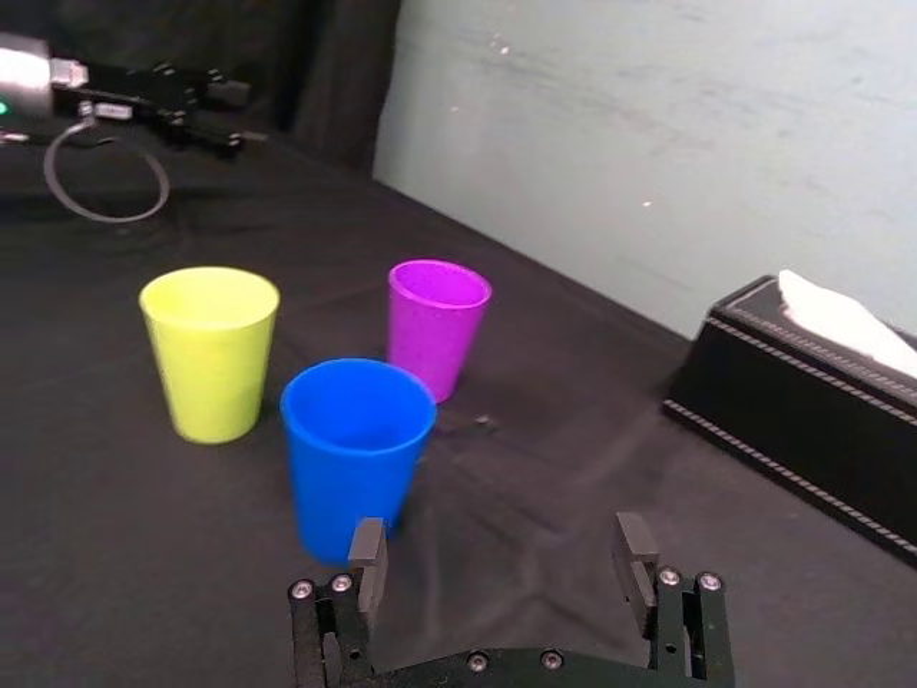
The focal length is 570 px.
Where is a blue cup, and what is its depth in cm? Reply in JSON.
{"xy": [358, 414], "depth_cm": 28.3}
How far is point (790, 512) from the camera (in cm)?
36.5
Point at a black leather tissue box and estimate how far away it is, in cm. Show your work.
Position in the image: (800, 407)
Edge pixels: (783, 485), (863, 358)
Size in the image = √((863 − 783)² + (485 − 358)²) = 150 px
Physical size ≈ 9.8 cm
Depth = focal length × physical size ÷ size in the image = 570 × 9.8 ÷ 150 = 37.2 cm
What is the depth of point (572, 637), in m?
0.26
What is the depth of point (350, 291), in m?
0.49
